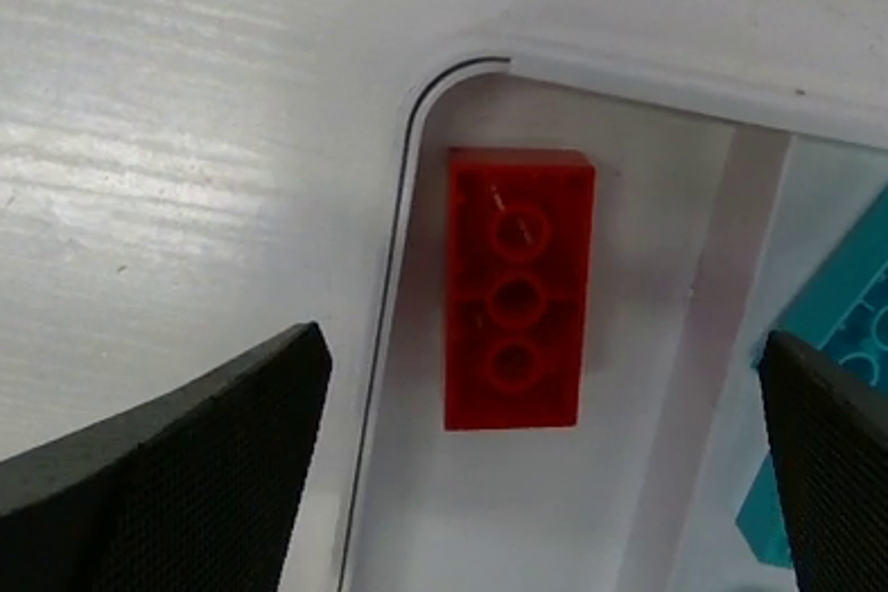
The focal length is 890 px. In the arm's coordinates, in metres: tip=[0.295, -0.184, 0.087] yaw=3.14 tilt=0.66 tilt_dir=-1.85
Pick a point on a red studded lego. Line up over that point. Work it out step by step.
Red studded lego: at (520, 204)
Spot straight below the gripper: (506, 267)
Error right in the image ≈ 0.003 m
Error up in the image ≈ 0.014 m
Image right, in the arm's axes = (cos(yaw), sin(yaw)) = (cos(3.14), sin(3.14)) = (-1.000, 0.002)
Image up, in the arm's axes = (-sin(yaw), cos(yaw)) = (-0.002, -1.000)
Move = error right × image right + error up × image up = 0.003 × (-1.000, 0.002) + 0.014 × (-0.002, -1.000) = (-0.003, -0.014) m
Target = tip + move = (0.295, -0.184) + (-0.003, -0.014) = (0.292, -0.198) m
Distance to move = √((-0.003)² + (-0.014)²) = 0.014 m
Lined up already (within 0.02 m)? 0.014 < 0.02, so yes
